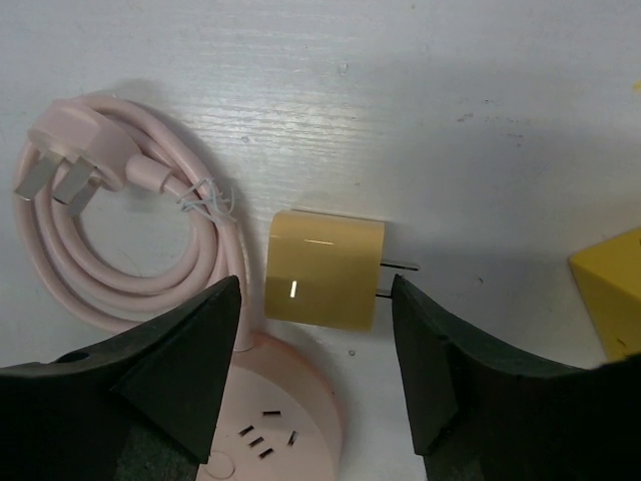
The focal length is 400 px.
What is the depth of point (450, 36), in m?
0.15
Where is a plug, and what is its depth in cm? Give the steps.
Location: (78, 142)
Edges: (67, 206), (116, 123)
Apparent size = √((116 - 67)² + (206 - 123)²) = 96 px
True size ≈ 3.4 cm
Distance = focal length × true size / apparent size = 400 × 3.4 / 96 = 14.2 cm
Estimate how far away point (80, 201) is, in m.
0.17
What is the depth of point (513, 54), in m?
0.14
